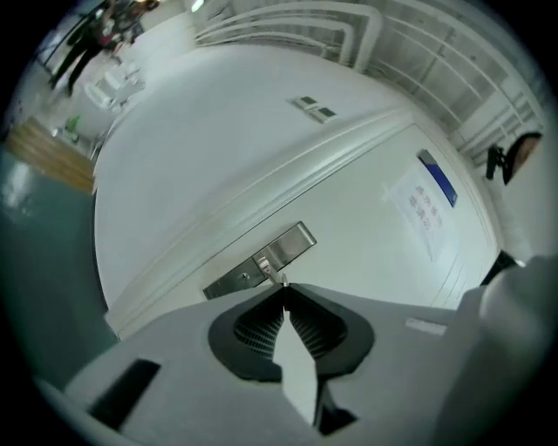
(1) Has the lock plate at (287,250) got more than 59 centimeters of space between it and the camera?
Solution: no
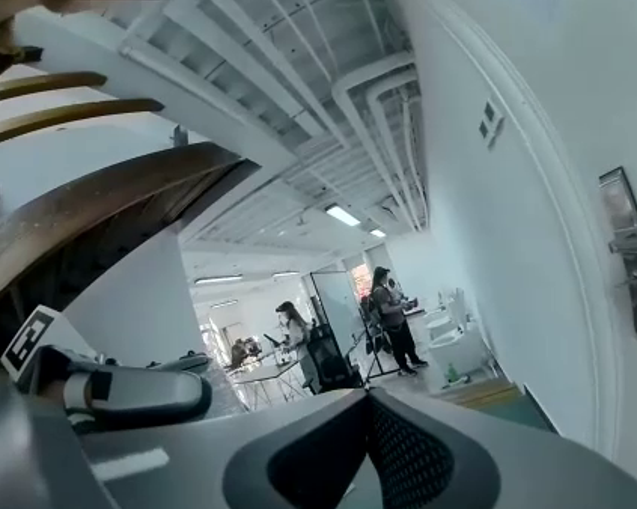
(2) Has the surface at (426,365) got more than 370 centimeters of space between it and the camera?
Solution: no
